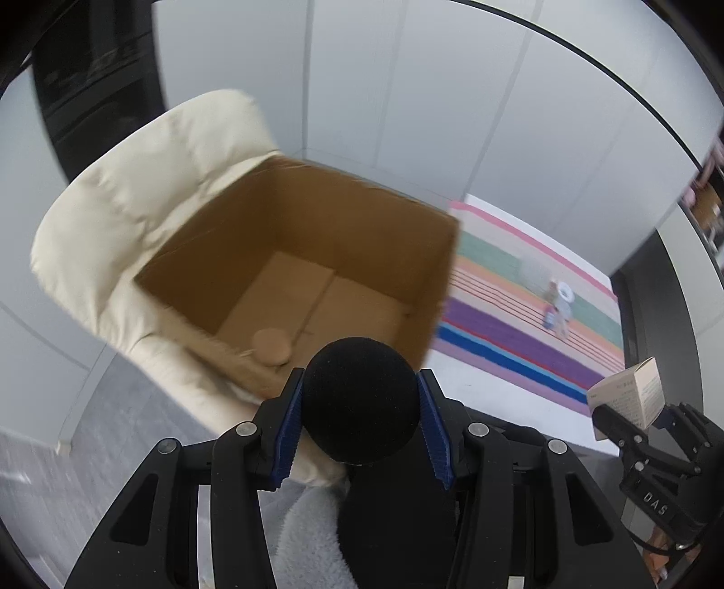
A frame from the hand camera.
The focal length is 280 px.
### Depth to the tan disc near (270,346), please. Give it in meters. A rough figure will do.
0.41

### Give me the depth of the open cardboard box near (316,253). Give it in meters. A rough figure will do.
0.50

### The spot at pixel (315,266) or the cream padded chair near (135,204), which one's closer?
cream padded chair near (135,204)

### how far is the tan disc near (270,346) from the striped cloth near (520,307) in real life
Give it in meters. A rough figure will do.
0.47

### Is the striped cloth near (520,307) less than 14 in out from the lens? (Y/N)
N.

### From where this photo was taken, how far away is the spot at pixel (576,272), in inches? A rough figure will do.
23

